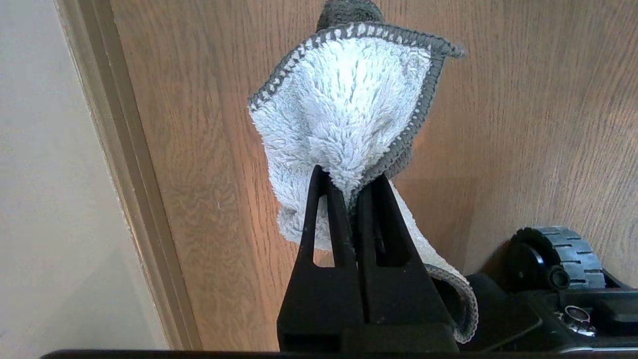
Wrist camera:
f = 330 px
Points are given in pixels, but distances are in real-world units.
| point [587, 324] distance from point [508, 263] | 20 cm |
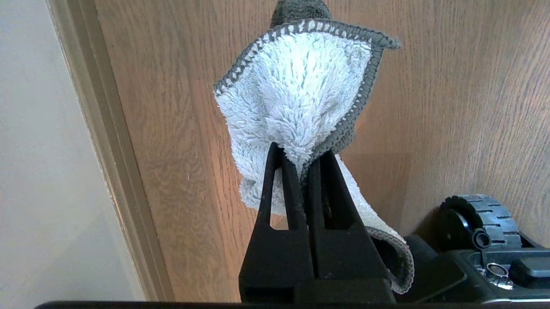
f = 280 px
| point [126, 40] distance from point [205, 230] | 37 cm |
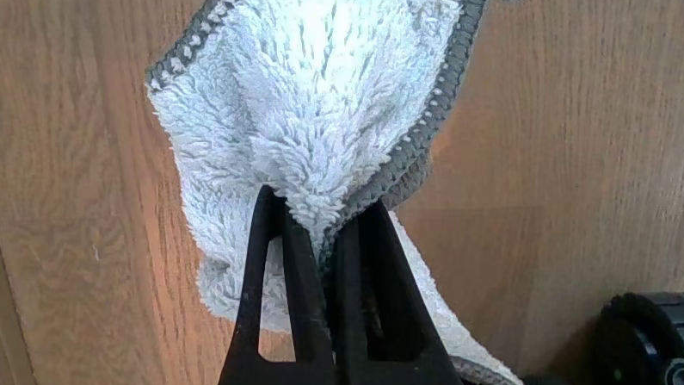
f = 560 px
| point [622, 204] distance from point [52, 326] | 55 cm |
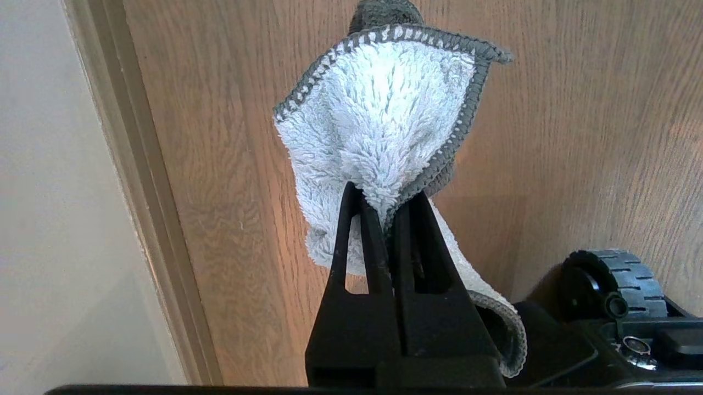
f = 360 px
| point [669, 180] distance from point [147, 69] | 71 cm |
